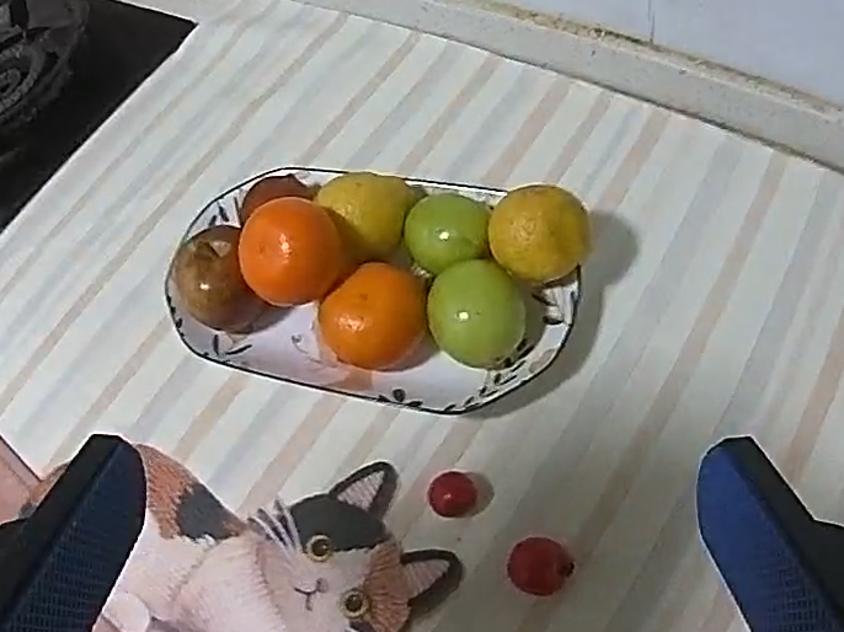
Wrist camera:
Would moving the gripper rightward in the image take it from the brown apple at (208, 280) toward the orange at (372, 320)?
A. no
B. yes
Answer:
B
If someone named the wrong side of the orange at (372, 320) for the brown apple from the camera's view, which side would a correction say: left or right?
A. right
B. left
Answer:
B
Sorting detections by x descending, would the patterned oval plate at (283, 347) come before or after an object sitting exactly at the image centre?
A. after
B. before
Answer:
A
